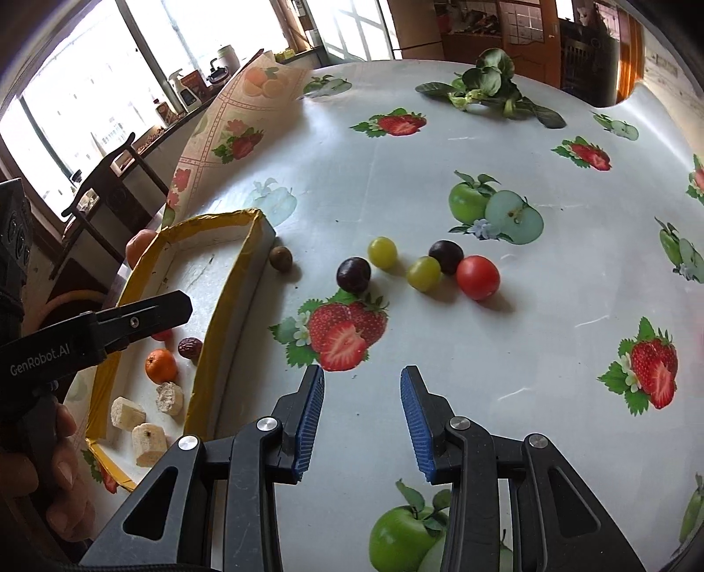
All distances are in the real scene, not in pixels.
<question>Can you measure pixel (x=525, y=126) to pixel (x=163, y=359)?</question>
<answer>489 millimetres</answer>
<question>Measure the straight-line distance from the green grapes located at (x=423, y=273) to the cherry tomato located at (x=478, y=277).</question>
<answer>38 millimetres</answer>
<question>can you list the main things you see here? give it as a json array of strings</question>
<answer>["gripper", "yellow-edged tray", "round red fruit", "dark round fruits", "yellow-green round fruits", "small brown round item", "orange fruit", "pale cut chunks", "leafy greens", "printed tablecloth", "chair", "hand"]</answer>
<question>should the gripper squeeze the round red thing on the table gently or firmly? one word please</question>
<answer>gently</answer>
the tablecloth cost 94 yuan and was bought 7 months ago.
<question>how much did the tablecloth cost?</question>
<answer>the tablecloth cost 94 yuan.</answer>
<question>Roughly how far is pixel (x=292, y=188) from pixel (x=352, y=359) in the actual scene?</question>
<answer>215 millimetres</answer>
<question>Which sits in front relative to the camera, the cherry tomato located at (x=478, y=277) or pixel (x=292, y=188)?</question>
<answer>the cherry tomato located at (x=478, y=277)</answer>
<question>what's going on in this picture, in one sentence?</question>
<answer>a black gripper is held over a table with a fruit-print cover, where small round fruits lie beside a yellow-edged tray holding more food and some leafy greens sit at the far end.</answer>
